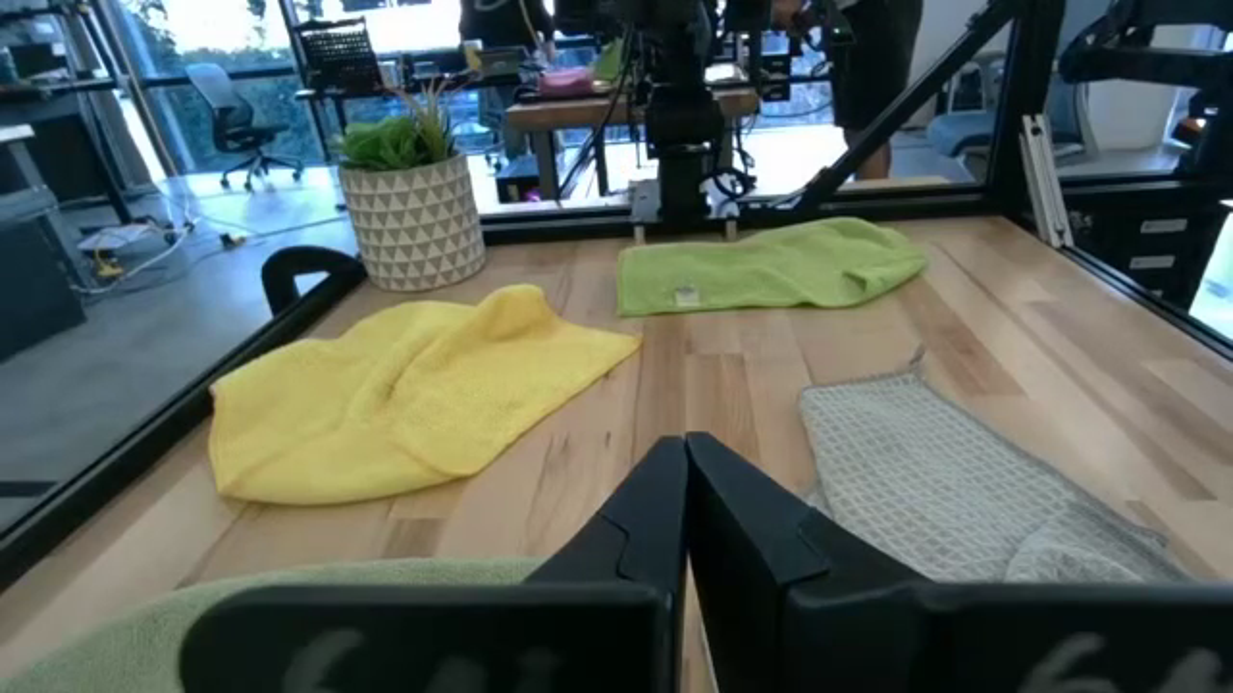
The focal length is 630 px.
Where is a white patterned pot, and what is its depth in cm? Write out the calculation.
Position in the image: (409, 205)
Edges: (357, 234), (474, 209)
Size in the image = sqrt((474 - 357)^2 + (234 - 209)^2) = 120 px
Actual size: about 12.0 cm
Distance from the camera = focal length * actual size / size in the image = 630 * 12.0 / 120 = 63.0 cm
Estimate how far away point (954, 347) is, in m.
0.460
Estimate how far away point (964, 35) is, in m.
0.624
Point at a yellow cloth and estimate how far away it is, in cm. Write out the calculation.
Position in the image: (367, 414)
Edges: (211, 448), (636, 337)
Size in the image = sqrt((636 - 211)^2 + (448 - 337)^2) = 439 px
Actual size: about 31.6 cm
Distance from the camera = focal length * actual size / size in the image = 630 * 31.6 / 439 = 45.3 cm
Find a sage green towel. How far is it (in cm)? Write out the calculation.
Position in the image: (829, 262)
Edges: (619, 271), (924, 259)
Size in the image = sqrt((924 - 619)^2 + (271 - 259)^2) = 305 px
Actual size: about 29.1 cm
Distance from the camera = focal length * actual size / size in the image = 630 * 29.1 / 305 = 60.1 cm
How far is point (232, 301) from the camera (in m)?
3.111
